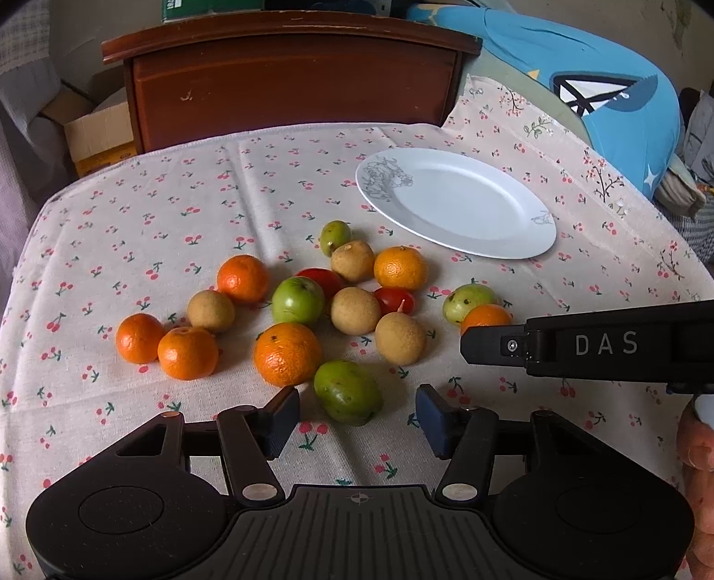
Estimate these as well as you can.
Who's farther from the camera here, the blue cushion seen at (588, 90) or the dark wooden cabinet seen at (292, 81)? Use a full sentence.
Given the blue cushion seen at (588, 90) and the dark wooden cabinet seen at (292, 81), the farther one from the lens is the dark wooden cabinet.

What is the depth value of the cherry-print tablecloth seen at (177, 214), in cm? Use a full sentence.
Looking through the camera, the cherry-print tablecloth seen at (177, 214) is about 26.6cm away.

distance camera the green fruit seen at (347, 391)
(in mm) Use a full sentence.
Measured from the camera, the green fruit seen at (347, 391) is 147mm away.

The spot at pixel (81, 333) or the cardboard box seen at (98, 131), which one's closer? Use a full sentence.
Between the cardboard box seen at (98, 131) and the spot at pixel (81, 333), the one that comes first in depth is the spot at pixel (81, 333).

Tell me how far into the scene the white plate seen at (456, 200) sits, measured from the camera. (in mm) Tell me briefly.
The white plate seen at (456, 200) sits 320mm from the camera.

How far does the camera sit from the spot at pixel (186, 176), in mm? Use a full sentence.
The distance from the camera to the spot at pixel (186, 176) is 313mm.

